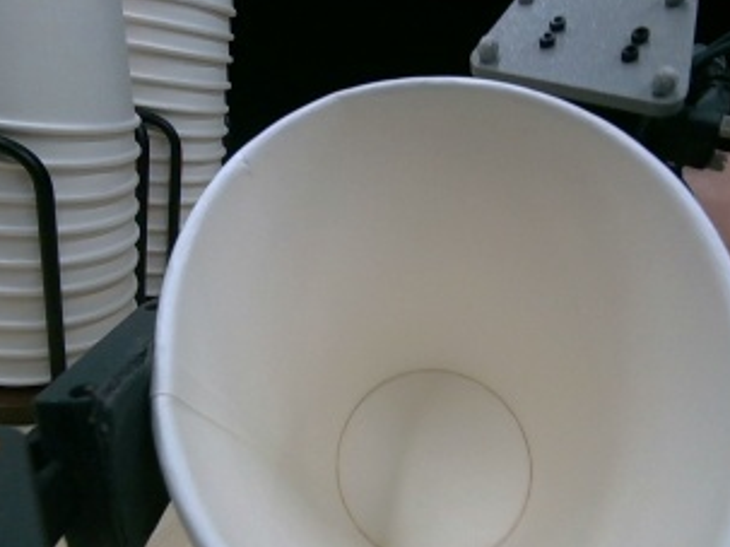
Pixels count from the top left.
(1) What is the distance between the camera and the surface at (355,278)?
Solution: The surface at (355,278) sits about 11.0 cm away.
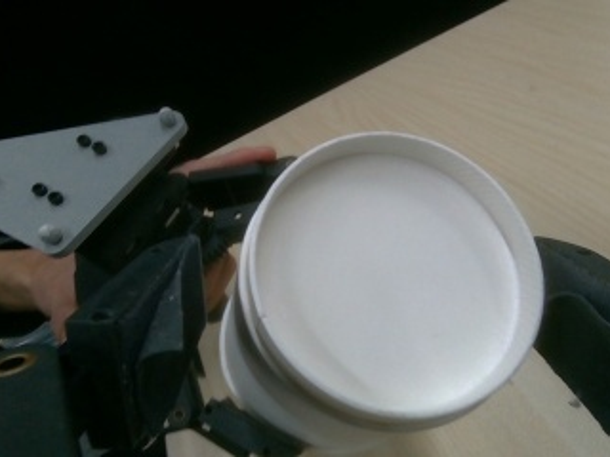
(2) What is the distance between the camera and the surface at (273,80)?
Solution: The surface at (273,80) sits about 68.3 cm away.
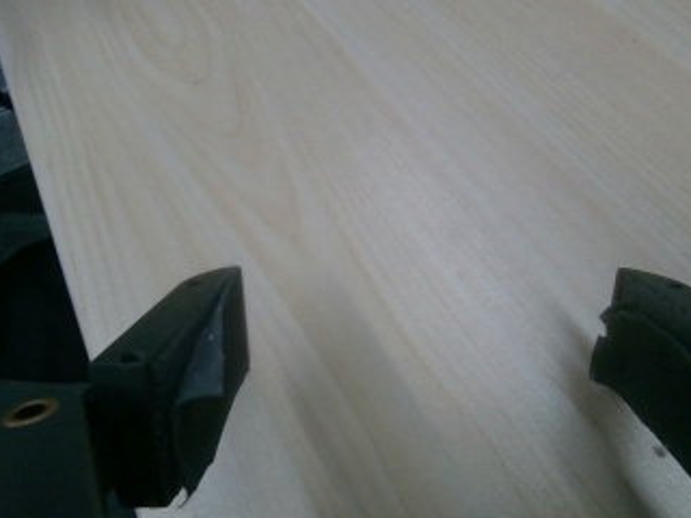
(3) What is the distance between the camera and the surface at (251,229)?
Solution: The surface at (251,229) sits about 13.7 cm away.
